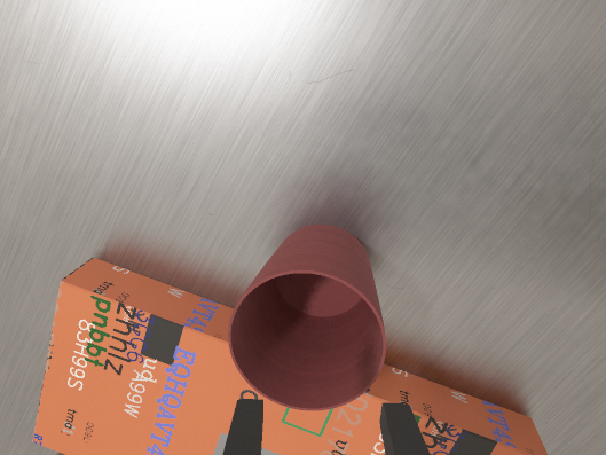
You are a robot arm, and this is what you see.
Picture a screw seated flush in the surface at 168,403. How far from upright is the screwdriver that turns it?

0°

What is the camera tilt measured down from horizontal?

72°

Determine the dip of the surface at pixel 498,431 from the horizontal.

90°

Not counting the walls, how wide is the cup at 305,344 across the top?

0.05m

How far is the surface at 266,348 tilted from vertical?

4°

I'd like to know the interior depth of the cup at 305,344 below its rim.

0.07m

